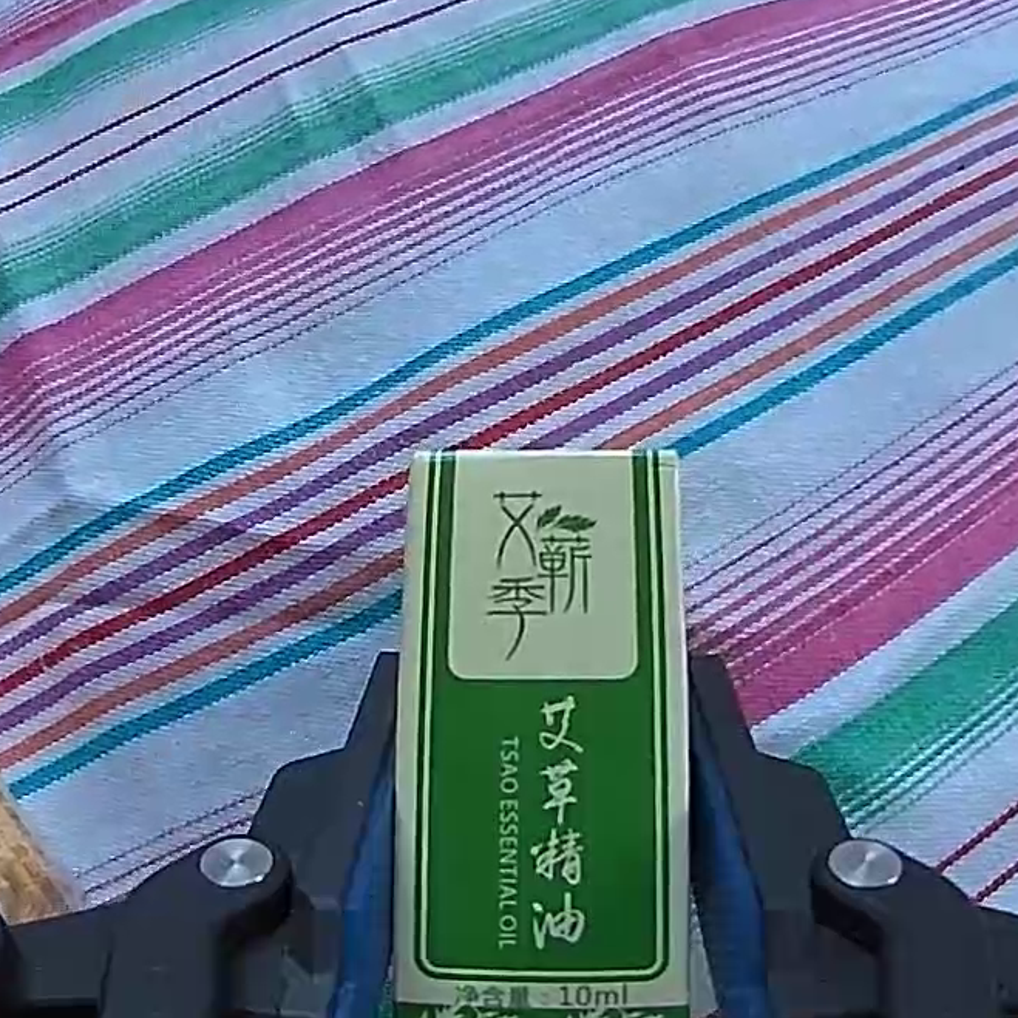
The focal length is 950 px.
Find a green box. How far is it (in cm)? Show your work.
Position in the image: (546, 632)
Endpoints: (397, 766), (688, 766)
Span in the image = 688 − 397 = 291 px
Real span ≈ 3.1 cm
Distance = focal length × real span / span in the image = 950 × 3.1 / 291 = 10.1 cm
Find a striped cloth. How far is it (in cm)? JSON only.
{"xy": [845, 53], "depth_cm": 17.1}
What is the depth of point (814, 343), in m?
0.146
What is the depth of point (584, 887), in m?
0.090
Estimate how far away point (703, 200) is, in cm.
15.7
